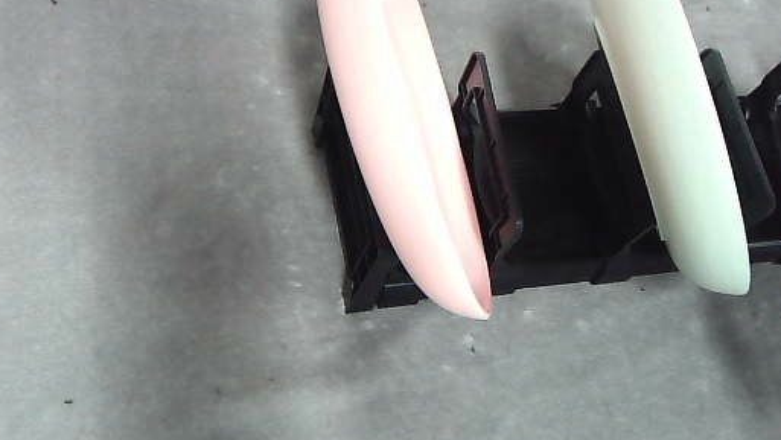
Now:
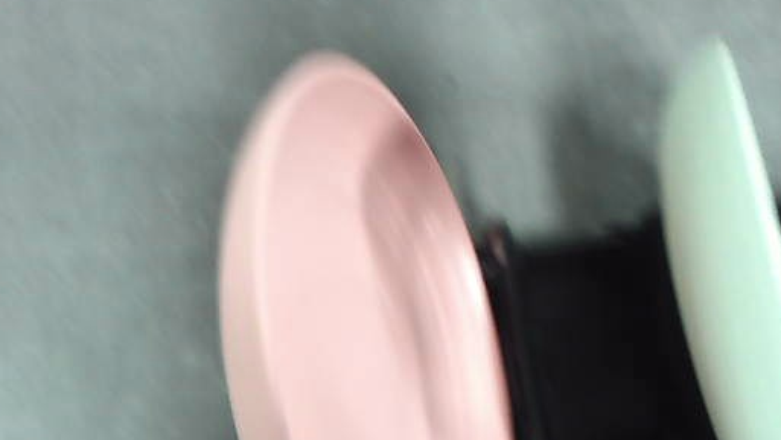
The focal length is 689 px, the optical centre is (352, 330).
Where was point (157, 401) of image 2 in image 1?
[196, 214]
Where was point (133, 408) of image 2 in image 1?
[175, 218]
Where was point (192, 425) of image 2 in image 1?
[225, 234]
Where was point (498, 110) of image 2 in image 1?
[459, 25]
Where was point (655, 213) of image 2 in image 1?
[584, 70]
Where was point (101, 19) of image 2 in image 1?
out of view
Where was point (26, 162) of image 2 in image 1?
[85, 29]
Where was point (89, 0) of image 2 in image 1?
out of view
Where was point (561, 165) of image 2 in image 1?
[507, 67]
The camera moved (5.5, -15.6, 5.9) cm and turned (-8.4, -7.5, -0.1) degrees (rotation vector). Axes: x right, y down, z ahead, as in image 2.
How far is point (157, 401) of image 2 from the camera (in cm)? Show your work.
In image 1: (196, 214)
Lens distortion: small
With the camera's turn undone = (196, 214) rotated by (8.4, 7.5, 0.1) degrees = (285, 110)
Parallax in y = 110 − 401 = -291 px
Pixels from centre = 110 − 330 = -220 px
Depth = (focal length × move down − pixels from centre × move ahead) ÷ parallax = (689 × (-15.6) − (-220) × 5.9) ÷ (-291) = (-10748.4 − (-1298)) ÷ (-291) = -9450.4 ÷ (-291) = 32.5 cm
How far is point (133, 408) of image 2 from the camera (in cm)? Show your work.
In image 1: (175, 218)
Lens distortion: small
With the camera's turn undone = (175, 218) rotated by (8.4, 7.5, 0.1) degrees = (264, 115)
Parallax in y = 115 − 408 = -293 px
Pixels from centre = 115 − 330 = -215 px
Depth = (focal length × move down − pixels from centre × move ahead) ÷ parallax = (689 × (-15.6) − (-215) × 5.9) ÷ (-293) = (-10748.4 − (-1268.5)) ÷ (-293) = -9479.9 ÷ (-293) = 32.4 cm
